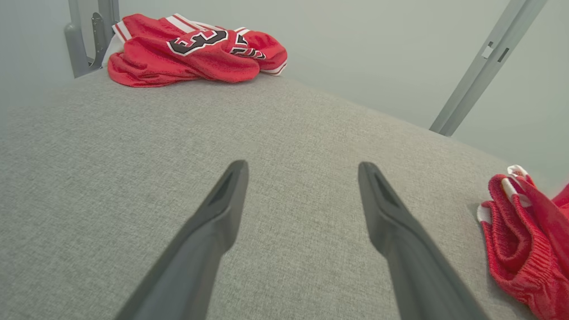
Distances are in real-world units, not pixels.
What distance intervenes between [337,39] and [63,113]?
0.60m

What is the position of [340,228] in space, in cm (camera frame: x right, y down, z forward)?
(4.9, 5.8, 23.2)

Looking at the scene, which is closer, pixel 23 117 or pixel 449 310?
pixel 449 310

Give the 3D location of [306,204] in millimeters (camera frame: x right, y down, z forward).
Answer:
(21, 39, 244)

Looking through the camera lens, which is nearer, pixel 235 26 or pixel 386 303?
pixel 386 303

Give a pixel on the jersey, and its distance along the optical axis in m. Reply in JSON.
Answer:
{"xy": [194, 49], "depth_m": 0.340}

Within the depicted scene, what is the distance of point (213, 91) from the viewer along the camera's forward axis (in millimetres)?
364

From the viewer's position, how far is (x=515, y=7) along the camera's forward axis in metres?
0.55

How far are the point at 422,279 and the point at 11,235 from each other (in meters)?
0.24

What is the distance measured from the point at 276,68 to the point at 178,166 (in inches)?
11.27

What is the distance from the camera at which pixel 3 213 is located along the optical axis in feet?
0.62

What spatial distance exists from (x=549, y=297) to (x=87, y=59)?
3.316 feet

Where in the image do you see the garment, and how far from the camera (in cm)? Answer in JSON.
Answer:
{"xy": [547, 243], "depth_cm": 20.1}

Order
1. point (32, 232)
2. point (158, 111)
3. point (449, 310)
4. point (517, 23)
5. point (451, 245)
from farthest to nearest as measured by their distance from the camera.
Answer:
1. point (517, 23)
2. point (158, 111)
3. point (451, 245)
4. point (32, 232)
5. point (449, 310)

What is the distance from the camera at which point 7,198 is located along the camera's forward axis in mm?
196

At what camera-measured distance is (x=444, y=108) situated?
71.2 centimetres

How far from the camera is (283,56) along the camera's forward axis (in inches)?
18.70

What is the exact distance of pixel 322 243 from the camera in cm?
21.8

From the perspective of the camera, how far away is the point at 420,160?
346 millimetres
